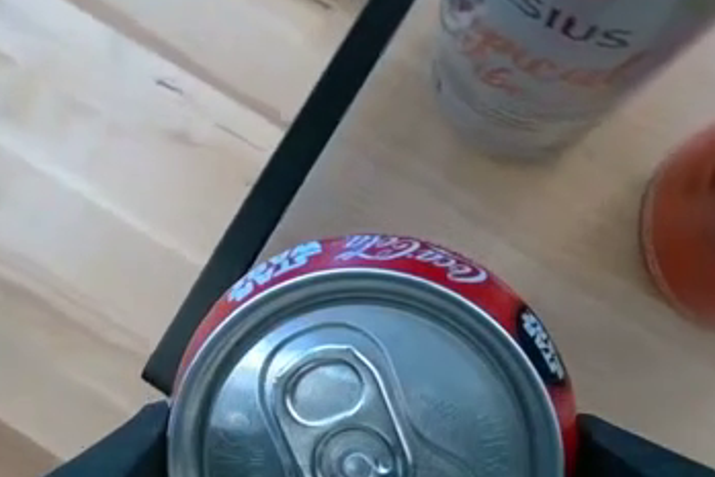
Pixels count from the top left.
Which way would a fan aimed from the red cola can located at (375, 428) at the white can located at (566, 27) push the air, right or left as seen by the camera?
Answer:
right
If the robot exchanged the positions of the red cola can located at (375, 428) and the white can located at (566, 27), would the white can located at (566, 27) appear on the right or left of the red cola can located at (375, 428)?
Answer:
left
